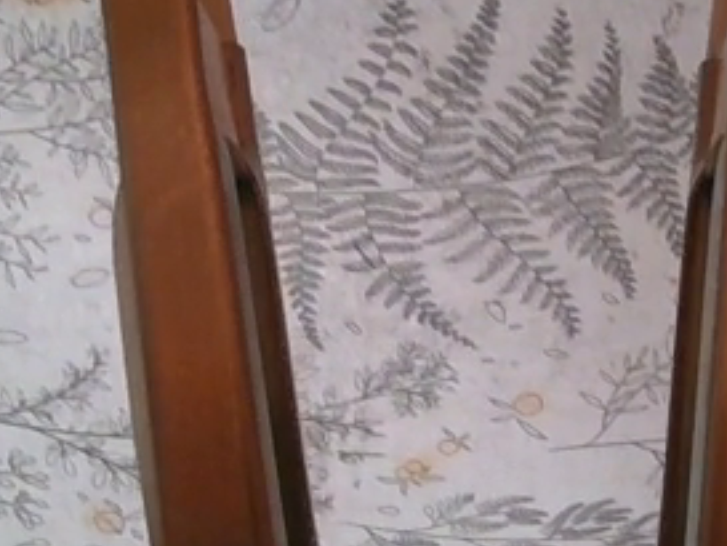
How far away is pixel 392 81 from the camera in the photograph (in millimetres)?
257

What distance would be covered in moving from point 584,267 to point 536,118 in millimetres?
45

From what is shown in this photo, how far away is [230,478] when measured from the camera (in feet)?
0.242

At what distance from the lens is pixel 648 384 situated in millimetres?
296

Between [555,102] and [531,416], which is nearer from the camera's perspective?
[555,102]

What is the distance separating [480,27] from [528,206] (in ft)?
0.161

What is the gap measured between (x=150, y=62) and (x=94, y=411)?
245mm

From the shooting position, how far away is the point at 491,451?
310 millimetres

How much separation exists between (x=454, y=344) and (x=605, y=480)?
6.9cm

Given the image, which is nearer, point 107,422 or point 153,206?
point 153,206

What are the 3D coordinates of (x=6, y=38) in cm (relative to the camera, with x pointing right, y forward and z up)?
(-8.4, 25.7, 5.6)

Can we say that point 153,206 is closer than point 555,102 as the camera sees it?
Yes

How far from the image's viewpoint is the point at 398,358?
29.5 centimetres

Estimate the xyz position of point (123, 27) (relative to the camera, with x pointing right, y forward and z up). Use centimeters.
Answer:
(-1.7, 7.9, 1.8)

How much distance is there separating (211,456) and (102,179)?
210 millimetres

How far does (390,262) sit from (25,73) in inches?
4.00

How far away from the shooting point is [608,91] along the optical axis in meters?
0.255

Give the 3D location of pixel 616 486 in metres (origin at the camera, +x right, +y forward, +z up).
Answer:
(0.079, 0.315, -0.066)

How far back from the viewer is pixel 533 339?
29.0 cm

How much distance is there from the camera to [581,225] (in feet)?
0.894

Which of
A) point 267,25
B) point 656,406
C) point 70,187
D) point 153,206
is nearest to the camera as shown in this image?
point 153,206

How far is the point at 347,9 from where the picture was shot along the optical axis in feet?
0.816

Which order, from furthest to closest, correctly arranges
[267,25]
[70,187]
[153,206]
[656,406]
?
[656,406] > [70,187] > [267,25] > [153,206]
